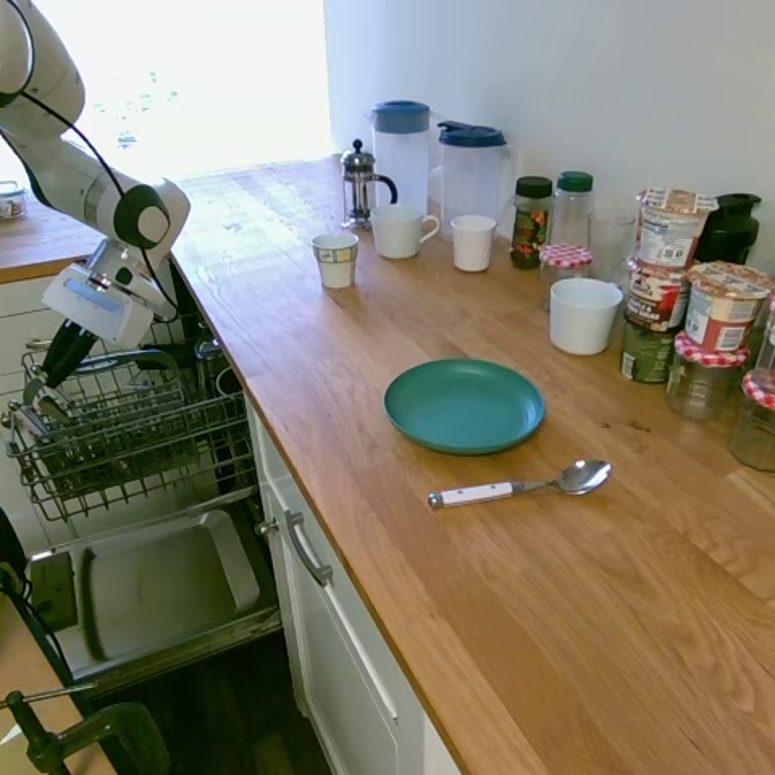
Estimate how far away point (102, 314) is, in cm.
91.5
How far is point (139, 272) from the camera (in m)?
0.941
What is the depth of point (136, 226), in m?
0.860
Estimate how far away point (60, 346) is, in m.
0.936
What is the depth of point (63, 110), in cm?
65.5
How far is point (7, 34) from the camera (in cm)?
48.0
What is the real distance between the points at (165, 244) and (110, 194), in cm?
13.2
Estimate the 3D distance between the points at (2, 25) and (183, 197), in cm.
48.5
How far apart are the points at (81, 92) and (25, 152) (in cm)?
18.6
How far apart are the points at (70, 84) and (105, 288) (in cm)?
34.2
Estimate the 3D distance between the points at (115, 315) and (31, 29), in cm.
45.2
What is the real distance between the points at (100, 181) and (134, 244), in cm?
9.1
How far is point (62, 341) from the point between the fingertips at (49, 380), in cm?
6.1
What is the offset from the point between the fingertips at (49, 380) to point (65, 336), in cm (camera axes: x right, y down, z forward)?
2.2, -6.5, 0.3
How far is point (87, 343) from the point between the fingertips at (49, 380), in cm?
8.0
